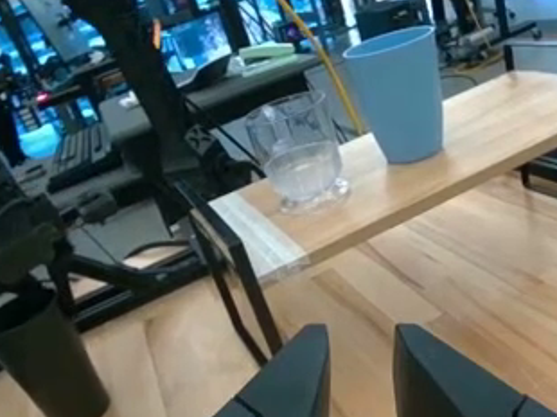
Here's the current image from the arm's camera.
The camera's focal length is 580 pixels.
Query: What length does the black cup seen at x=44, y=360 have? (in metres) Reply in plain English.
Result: The maximum extent of the black cup seen at x=44, y=360 is roughly 0.143 metres.
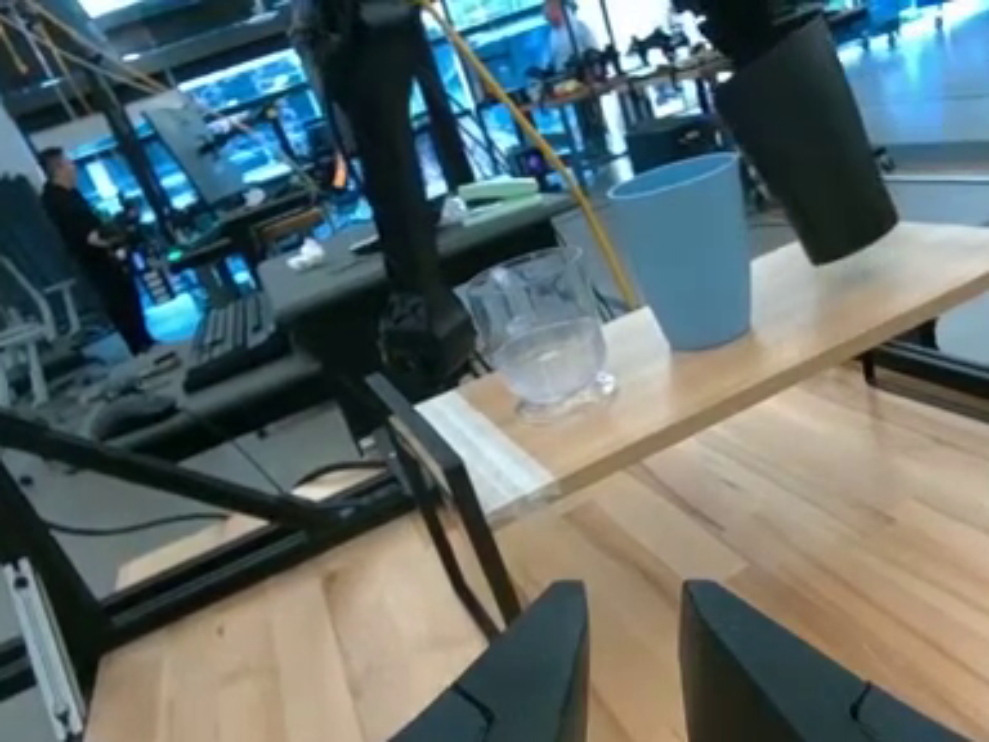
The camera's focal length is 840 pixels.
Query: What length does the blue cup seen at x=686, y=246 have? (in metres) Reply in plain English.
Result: The maximum extent of the blue cup seen at x=686, y=246 is roughly 0.113 metres.
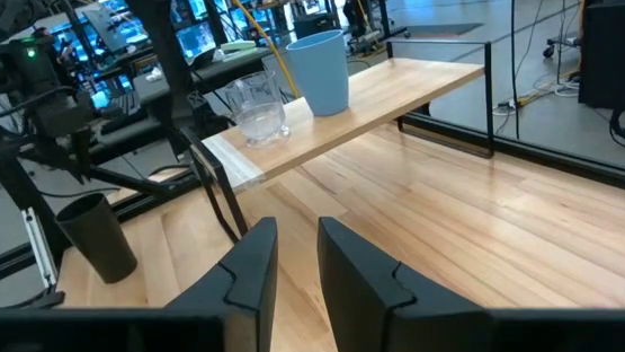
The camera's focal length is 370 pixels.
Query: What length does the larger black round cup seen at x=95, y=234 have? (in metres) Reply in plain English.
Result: The maximum extent of the larger black round cup seen at x=95, y=234 is roughly 0.144 metres.
